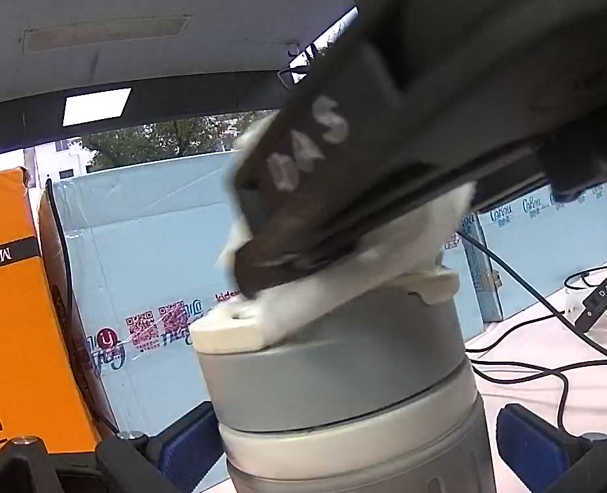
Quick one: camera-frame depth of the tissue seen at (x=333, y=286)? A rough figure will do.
10 cm
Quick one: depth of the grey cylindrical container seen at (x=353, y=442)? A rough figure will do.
10 cm
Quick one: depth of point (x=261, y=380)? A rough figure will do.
11 cm
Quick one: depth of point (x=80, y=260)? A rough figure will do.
34 cm
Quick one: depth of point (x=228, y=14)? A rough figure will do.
308 cm
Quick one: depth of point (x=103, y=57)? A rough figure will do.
310 cm
